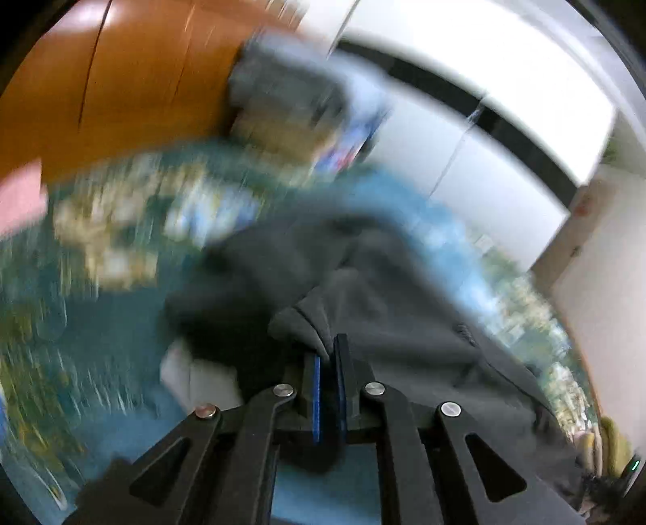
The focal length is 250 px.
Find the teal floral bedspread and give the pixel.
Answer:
(101, 323)

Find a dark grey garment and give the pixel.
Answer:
(363, 291)

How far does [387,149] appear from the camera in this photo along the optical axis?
1440 mm

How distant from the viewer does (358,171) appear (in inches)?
43.42

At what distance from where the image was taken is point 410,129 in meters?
1.32

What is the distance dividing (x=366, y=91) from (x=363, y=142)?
0.42 meters

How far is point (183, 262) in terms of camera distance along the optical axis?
12.77 inches

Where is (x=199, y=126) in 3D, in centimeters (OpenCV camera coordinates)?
(-40.4, -50.0, 63.7)

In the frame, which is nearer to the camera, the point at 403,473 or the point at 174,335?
the point at 403,473

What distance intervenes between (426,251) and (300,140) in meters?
0.53

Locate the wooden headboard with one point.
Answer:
[121,73]

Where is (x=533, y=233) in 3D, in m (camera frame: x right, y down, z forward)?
(1.557, -0.327, 1.318)

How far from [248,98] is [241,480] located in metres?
0.89

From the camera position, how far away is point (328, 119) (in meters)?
0.61

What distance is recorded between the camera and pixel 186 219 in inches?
15.48

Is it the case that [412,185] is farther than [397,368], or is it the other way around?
[412,185]

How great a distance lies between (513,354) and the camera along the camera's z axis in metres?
0.48

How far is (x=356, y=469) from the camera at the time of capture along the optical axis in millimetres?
192

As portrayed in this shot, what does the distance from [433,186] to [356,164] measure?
2.091 feet

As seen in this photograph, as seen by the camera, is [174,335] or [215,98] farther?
[215,98]
